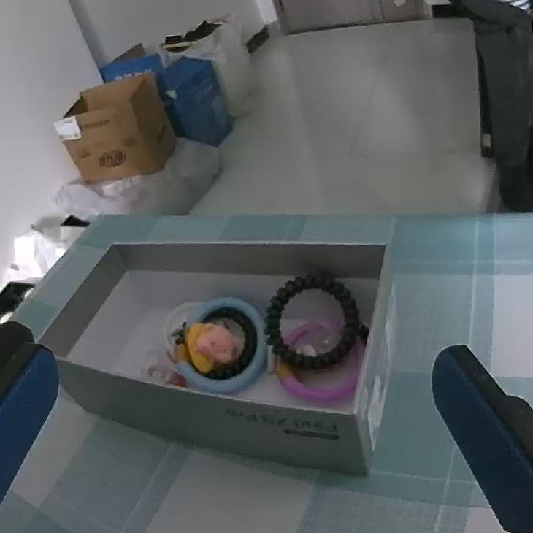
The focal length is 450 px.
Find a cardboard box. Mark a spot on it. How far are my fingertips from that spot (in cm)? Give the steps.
Where the fingertips would meet: at (250, 341), depth ≈ 12.9 cm
Cardboard box: at (115, 133), depth ≈ 112.5 cm
Ahead = object depth − fingertip depth = 112.5 − 12.9 = 99.6 cm
Right of the fingertips ≈ -34.2 cm
Down from the fingertips ≈ -25.3 cm
Straight-line distance = √(ahead² + right² + down²) = √(99.6² + (-34.2)² + (-25.3)²) = 108.3 cm
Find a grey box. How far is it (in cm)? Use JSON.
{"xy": [107, 331], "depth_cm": 28.0}
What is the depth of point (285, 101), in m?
1.660
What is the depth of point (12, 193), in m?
1.089
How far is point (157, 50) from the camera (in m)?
1.531
